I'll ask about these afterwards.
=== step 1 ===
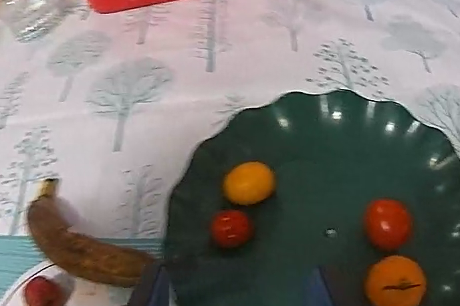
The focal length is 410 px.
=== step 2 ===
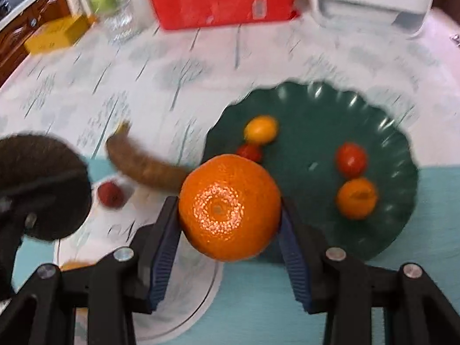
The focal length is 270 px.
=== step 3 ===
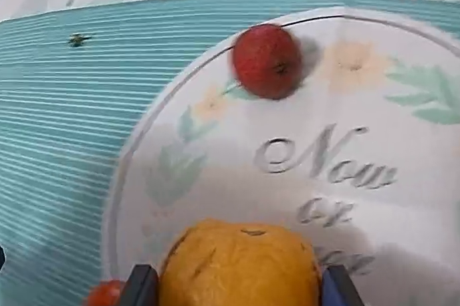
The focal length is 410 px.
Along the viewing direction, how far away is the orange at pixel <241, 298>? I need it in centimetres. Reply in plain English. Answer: Depth: 10.9 cm.
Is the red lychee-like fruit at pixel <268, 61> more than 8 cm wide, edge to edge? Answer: No
